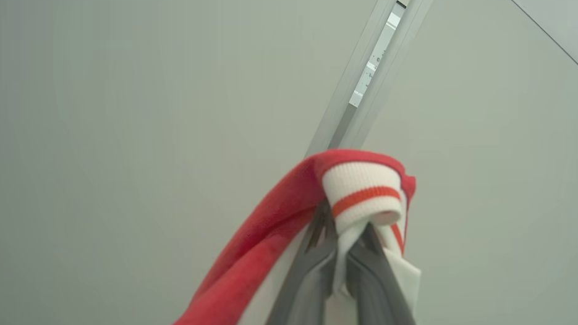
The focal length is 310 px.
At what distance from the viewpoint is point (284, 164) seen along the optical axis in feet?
1.765

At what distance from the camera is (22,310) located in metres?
0.501

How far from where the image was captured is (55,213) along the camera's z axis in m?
0.492

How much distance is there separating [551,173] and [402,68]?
0.470 metres

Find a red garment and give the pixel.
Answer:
(256, 307)

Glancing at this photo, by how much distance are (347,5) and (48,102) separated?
466 millimetres

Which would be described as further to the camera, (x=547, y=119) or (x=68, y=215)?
(x=547, y=119)

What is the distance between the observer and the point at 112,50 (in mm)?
461

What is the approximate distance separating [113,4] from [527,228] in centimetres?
91.1

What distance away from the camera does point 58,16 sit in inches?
17.43

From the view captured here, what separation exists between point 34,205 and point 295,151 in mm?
402

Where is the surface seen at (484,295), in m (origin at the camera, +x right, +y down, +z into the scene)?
(0.468, 0.319, 0.650)

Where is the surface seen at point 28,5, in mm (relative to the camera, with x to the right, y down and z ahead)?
(-340, -205, 435)

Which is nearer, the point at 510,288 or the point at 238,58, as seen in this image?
the point at 238,58

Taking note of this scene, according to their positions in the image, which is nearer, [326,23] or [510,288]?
[326,23]

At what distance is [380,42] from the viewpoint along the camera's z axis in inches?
20.02

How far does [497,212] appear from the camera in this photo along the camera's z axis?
62.0 centimetres

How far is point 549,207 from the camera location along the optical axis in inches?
25.42
